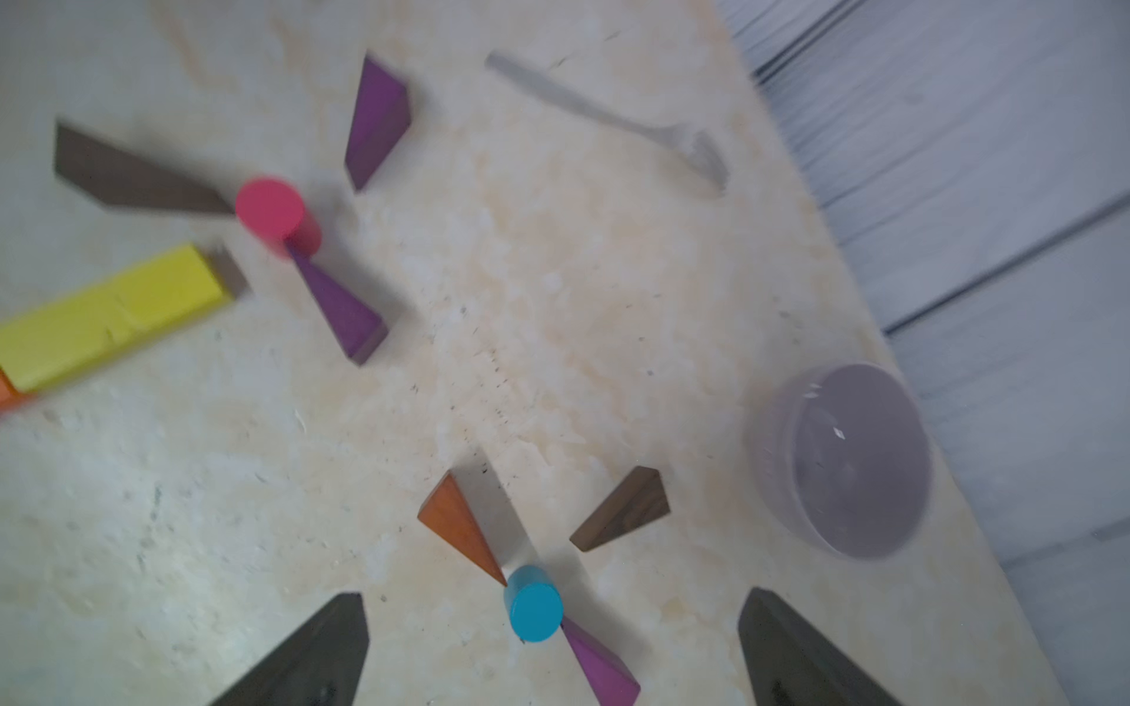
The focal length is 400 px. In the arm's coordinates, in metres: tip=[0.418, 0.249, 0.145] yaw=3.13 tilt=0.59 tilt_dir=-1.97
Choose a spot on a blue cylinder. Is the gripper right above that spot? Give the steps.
Blue cylinder: pixel (531, 596)
Where the gripper would land: (499, 484)
Offset right in the picture ≈ 0.016 m
Offset up in the picture ≈ -0.051 m
Picture right, in the arm's axes = (cos(yaw), sin(yaw)) = (cos(3.13), sin(3.13)) = (-1.000, 0.012)
Picture up, in the arm's axes = (-sin(yaw), cos(yaw)) = (-0.012, -1.000)
Move = offset right × picture right + offset up × picture up = 0.016 × (-1.000, 0.012) + (-0.051) × (-0.012, -1.000) = (-0.015, 0.051) m
Target = tip + move = (0.418, 0.249) + (-0.015, 0.051) = (0.403, 0.300) m
Distance to move = √((-0.015)² + 0.051²) = 0.053 m
Lined up (within 0.02 m)? 0.053 ≥ 0.02, so no
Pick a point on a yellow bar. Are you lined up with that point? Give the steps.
Yellow bar: pixel (88, 327)
Where the gripper would land: (499, 484)
Offset right in the picture ≈ -0.196 m
Offset up in the picture ≈ 0.078 m
Picture right, in the arm's axes = (cos(yaw), sin(yaw)) = (cos(3.13), sin(3.13)) = (-1.000, 0.012)
Picture up, in the arm's axes = (-sin(yaw), cos(yaw)) = (-0.012, -1.000)
Move = offset right × picture right + offset up × picture up = -0.196 × (-1.000, 0.012) + 0.078 × (-0.012, -1.000) = (0.195, -0.080) m
Target = tip + move = (0.418, 0.249) + (0.195, -0.080) = (0.613, 0.169) m
Distance to move = √(0.195² + (-0.080)²) = 0.211 m
Lined up (within 0.02 m)? 0.211 ≥ 0.02, so no
